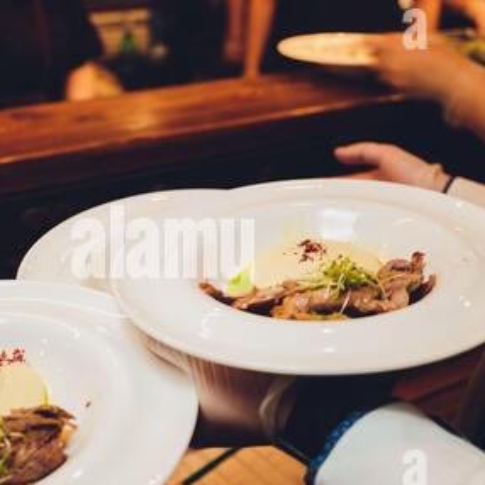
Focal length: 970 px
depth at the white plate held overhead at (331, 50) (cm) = 115
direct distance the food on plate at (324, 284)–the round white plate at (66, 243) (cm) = 21
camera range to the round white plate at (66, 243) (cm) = 75
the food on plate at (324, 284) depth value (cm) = 67
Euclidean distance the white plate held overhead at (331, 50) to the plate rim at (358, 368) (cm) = 68
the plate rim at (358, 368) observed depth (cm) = 55
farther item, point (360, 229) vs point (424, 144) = point (424, 144)
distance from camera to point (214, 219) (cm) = 75
